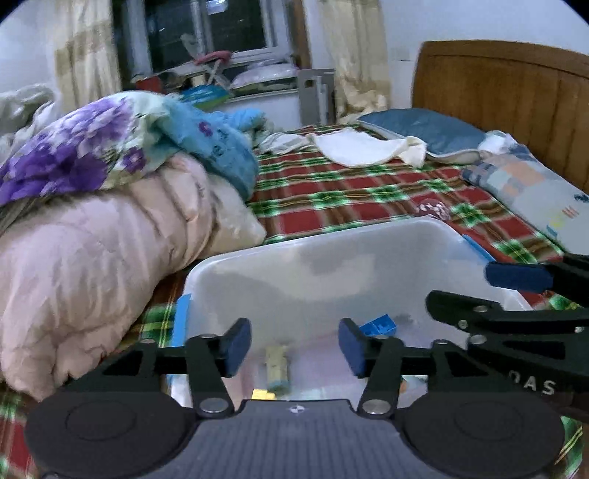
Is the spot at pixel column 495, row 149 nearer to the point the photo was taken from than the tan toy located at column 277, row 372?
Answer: no
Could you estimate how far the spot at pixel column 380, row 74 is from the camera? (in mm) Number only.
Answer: 1604
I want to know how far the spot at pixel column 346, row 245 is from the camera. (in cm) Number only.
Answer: 27.7
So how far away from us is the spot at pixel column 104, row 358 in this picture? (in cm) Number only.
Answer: 32.6
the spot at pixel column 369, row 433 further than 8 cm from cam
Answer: no
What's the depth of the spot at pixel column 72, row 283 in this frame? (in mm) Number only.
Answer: 265
